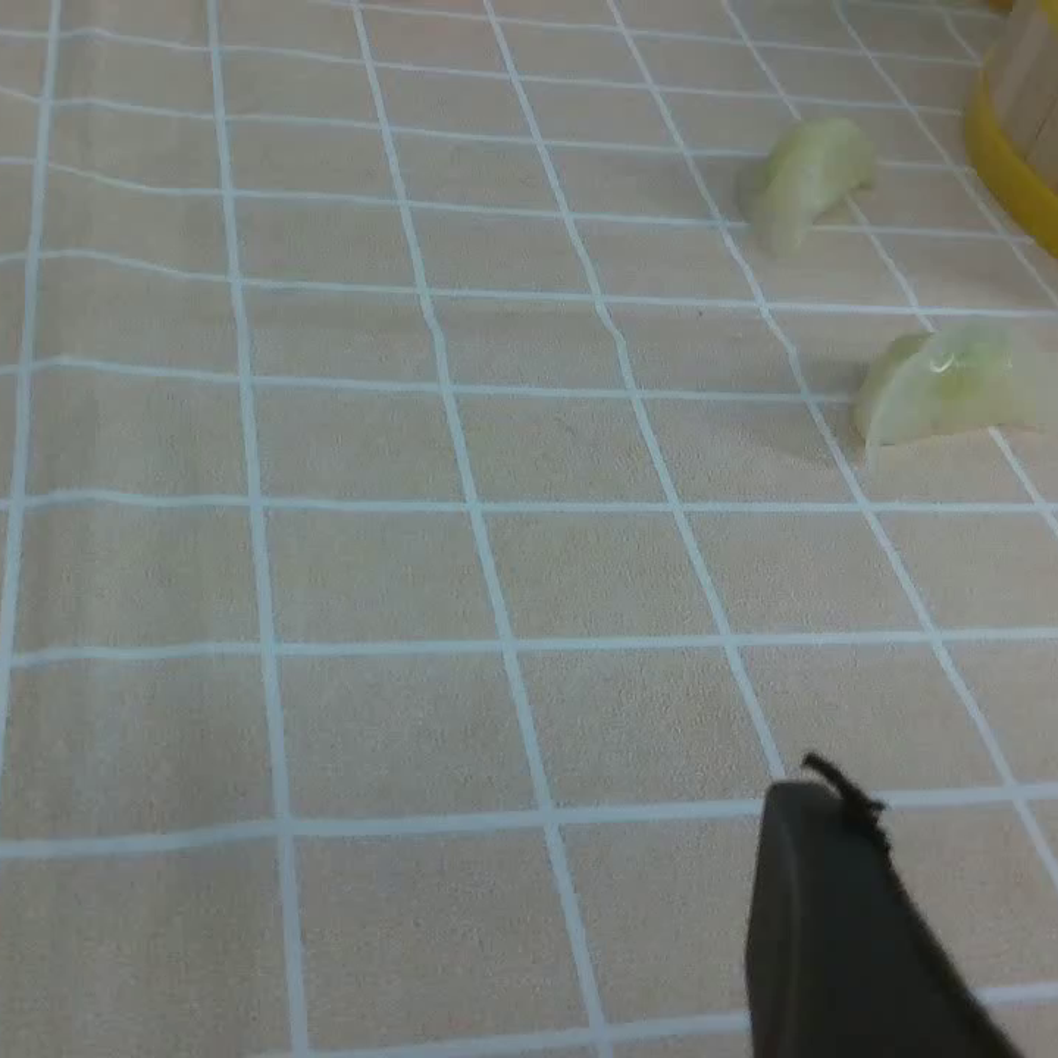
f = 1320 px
1. Estimate the green dumplings's real width, not how big it looks in the image.
28 mm
2. Give me the depth of the green dumplings.
A) 757 mm
B) 1356 mm
C) 423 mm
D) 2427 mm
C
